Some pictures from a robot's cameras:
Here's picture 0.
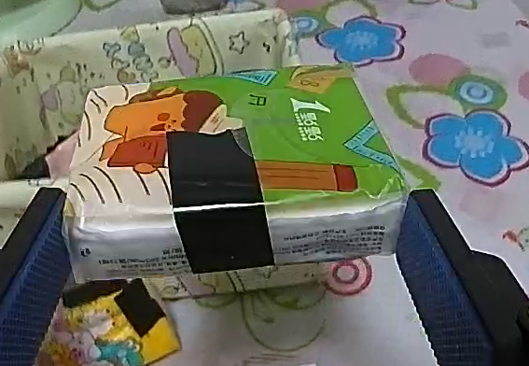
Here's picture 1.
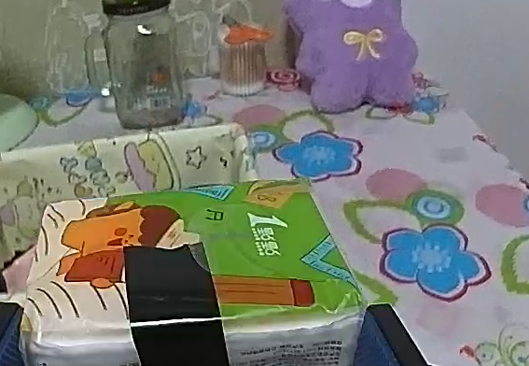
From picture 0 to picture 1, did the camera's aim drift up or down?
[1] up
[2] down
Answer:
1
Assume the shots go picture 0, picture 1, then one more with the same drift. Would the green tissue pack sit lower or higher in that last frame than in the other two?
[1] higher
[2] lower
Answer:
2
